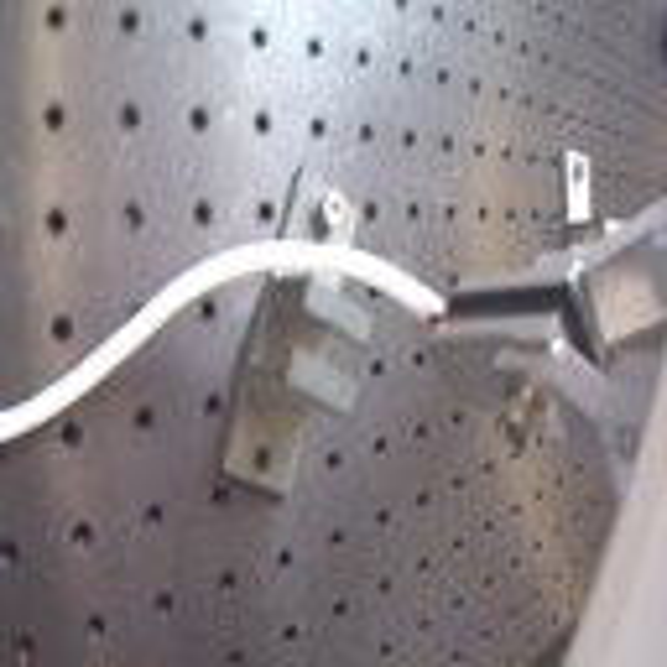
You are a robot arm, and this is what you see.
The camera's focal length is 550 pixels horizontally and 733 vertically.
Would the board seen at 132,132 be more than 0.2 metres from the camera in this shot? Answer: nope
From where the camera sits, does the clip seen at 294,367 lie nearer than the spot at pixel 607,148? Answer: yep
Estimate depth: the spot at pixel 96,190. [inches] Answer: around 6.1 inches
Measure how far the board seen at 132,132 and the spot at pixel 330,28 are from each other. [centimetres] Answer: around 8.8 centimetres
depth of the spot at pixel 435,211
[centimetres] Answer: around 24.2 centimetres
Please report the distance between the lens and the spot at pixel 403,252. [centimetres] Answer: around 23.1 centimetres
